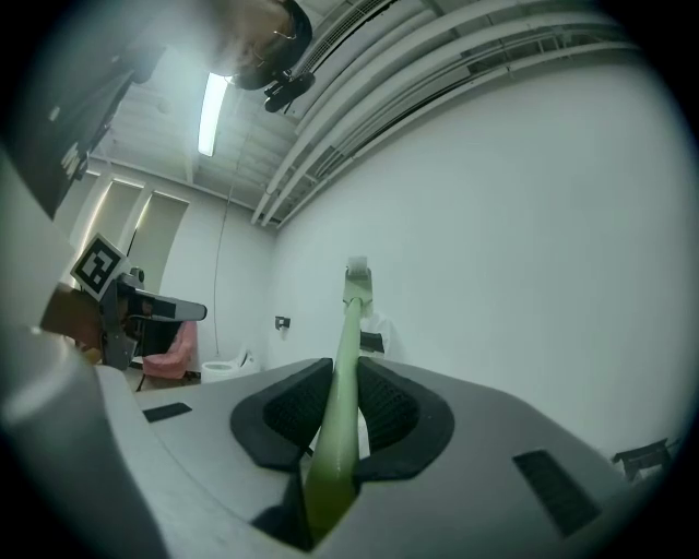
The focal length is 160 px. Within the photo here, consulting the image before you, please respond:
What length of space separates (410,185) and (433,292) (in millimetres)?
640

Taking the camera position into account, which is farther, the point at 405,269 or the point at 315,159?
the point at 315,159

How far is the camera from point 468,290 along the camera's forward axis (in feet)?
1.766

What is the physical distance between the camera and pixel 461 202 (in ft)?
2.027

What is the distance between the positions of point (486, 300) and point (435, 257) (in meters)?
0.277

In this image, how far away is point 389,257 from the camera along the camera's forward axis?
0.863 m

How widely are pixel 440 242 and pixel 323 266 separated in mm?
911

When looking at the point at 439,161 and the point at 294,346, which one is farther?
the point at 294,346

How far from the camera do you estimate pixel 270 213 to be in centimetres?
223.5

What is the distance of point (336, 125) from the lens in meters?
1.031

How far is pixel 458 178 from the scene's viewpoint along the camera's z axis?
0.642 meters

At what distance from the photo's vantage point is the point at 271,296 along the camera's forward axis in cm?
224.4

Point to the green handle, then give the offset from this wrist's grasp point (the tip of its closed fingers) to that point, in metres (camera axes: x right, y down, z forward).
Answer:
(341, 382), offset (0.003, 0.016, -0.009)

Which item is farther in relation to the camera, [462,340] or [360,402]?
[462,340]

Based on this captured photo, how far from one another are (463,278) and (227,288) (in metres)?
2.746

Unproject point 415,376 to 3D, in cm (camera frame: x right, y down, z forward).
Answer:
(3.7, 5.4, 7.8)

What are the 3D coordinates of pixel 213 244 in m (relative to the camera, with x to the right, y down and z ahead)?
(-2.020, -0.494, 2.084)

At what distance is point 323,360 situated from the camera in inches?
3.92
